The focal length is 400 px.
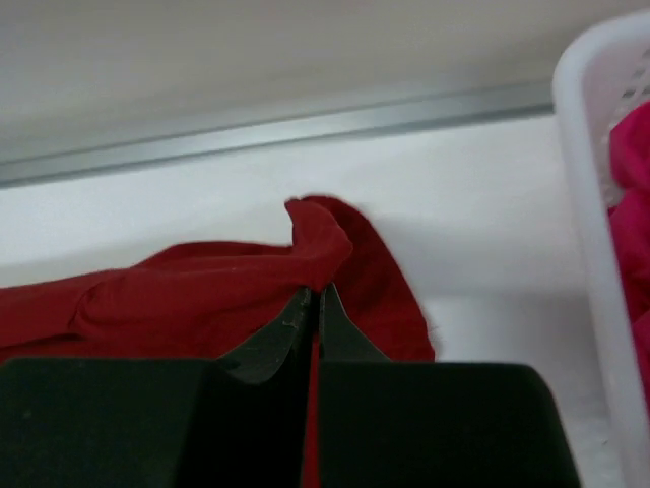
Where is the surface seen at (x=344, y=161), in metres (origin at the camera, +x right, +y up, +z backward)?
(0.009, 0.071, -0.354)

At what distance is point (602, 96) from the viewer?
0.24 meters

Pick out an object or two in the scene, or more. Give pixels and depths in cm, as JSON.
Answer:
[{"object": "white plastic lattice basket", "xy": [594, 255], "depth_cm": 19.3}, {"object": "bright magenta-pink cloth t-shirt", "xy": [635, 194], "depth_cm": 22.5}]

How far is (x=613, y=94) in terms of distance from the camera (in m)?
0.24

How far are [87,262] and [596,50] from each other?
449 mm

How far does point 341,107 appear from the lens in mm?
353

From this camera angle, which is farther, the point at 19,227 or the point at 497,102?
the point at 19,227

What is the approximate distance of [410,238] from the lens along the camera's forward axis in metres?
0.32

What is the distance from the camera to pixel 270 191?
365 millimetres

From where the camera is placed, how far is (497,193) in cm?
31.5

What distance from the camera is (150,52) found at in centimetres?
27.4

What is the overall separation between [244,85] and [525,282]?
0.26 meters

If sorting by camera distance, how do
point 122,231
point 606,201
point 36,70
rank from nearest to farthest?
1. point 606,201
2. point 36,70
3. point 122,231

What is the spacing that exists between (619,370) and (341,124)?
0.27m

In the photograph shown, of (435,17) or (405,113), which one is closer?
(435,17)

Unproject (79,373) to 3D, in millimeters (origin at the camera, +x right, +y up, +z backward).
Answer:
(-22, -11, -34)

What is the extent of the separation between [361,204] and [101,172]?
11.27 inches

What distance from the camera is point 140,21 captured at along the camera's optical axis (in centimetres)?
24.8
